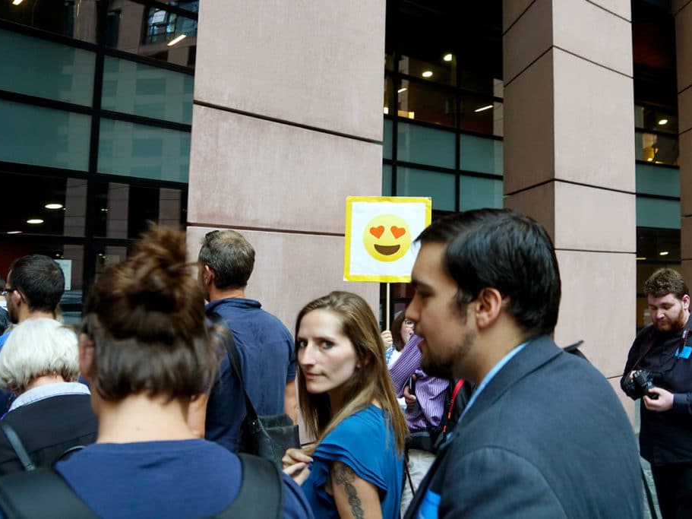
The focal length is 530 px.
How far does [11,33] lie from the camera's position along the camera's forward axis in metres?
7.36

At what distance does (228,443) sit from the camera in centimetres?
273

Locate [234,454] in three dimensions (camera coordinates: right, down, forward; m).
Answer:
(-0.24, 0.41, 1.12)

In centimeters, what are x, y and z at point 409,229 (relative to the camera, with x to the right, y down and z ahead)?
(52, -24, 432)

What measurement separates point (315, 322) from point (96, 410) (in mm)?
1340

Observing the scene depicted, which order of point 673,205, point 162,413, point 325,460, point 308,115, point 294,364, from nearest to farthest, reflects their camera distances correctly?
point 162,413
point 325,460
point 294,364
point 308,115
point 673,205

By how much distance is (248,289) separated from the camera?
14.3 ft

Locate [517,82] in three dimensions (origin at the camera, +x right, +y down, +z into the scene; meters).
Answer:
(2.25, -2.32, 6.91)

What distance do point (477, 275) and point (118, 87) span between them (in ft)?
28.0

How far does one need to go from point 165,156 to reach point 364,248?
223 inches

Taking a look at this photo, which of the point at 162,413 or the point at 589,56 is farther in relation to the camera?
the point at 589,56

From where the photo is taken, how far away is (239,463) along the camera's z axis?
3.58ft

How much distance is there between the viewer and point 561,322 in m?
6.08

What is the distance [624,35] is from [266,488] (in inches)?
305

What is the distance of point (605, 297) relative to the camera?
256 inches

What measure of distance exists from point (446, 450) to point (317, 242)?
3.59 metres

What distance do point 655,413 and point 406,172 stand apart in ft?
25.3

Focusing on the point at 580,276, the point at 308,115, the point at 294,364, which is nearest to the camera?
the point at 294,364

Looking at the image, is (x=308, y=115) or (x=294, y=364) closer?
(x=294, y=364)

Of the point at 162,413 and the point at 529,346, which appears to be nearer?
the point at 162,413

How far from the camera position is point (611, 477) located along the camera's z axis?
1128mm

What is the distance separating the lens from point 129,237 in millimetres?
8583

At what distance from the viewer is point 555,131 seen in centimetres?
613
